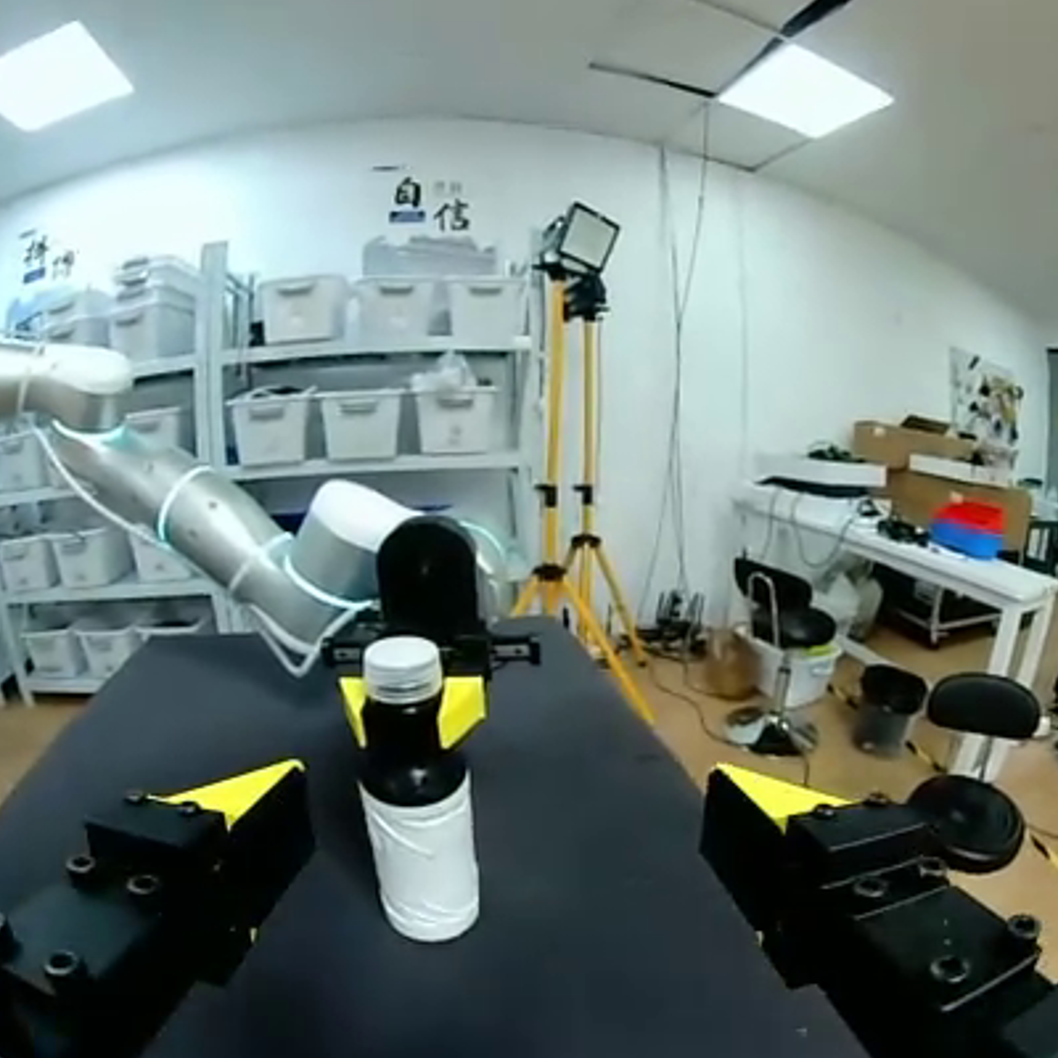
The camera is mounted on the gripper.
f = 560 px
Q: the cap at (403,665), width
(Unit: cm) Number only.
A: 3.8
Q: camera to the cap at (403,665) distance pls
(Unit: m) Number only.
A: 0.268
